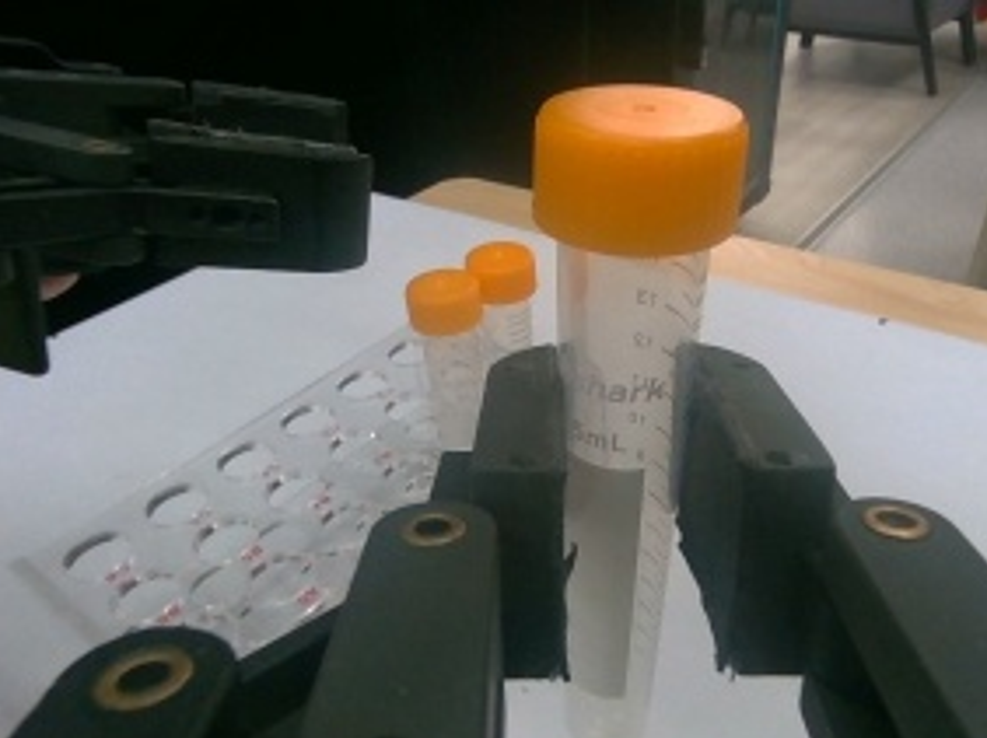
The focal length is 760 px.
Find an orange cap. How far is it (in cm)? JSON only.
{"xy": [642, 145], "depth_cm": 6.2}
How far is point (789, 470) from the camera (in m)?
0.07
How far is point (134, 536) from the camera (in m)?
0.21
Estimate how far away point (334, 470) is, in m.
0.23
